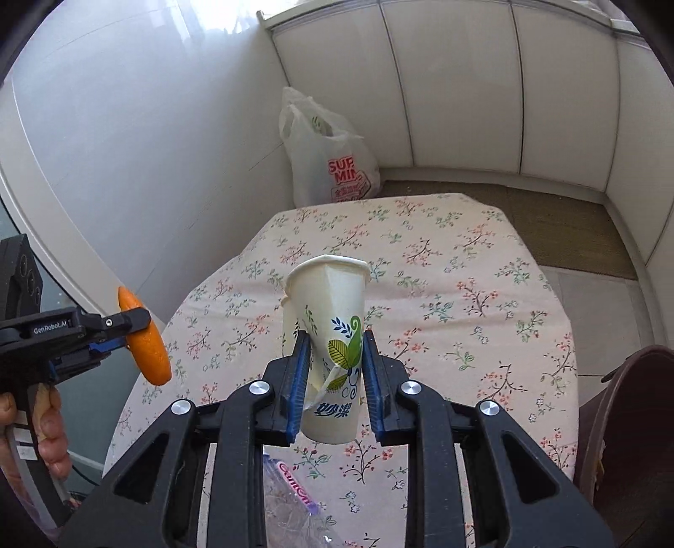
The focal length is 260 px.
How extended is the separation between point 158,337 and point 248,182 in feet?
2.080

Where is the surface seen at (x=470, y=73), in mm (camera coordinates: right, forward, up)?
(401, 525, 607)

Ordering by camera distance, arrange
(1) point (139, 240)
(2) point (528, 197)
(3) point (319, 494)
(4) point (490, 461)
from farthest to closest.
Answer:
(2) point (528, 197) > (1) point (139, 240) > (3) point (319, 494) > (4) point (490, 461)

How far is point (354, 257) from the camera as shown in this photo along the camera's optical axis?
0.385m

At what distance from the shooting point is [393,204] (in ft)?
1.464

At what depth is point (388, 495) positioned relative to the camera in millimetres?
169

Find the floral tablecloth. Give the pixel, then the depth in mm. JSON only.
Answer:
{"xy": [464, 295], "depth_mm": 288}

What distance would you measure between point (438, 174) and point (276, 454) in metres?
0.977

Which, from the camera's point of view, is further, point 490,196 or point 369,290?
point 490,196

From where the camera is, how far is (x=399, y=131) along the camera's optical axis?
78.3 centimetres

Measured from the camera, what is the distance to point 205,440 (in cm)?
6.1

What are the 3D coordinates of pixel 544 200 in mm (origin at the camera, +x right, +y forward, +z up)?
(759, 698, 276)

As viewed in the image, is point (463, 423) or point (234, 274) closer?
point (463, 423)

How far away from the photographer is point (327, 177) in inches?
30.98

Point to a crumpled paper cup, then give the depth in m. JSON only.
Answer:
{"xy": [331, 333], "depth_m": 0.096}

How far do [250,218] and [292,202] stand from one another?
21.9 centimetres

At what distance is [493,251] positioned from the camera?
1.046 feet

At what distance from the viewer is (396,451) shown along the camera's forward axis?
198mm

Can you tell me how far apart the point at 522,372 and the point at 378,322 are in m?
0.179
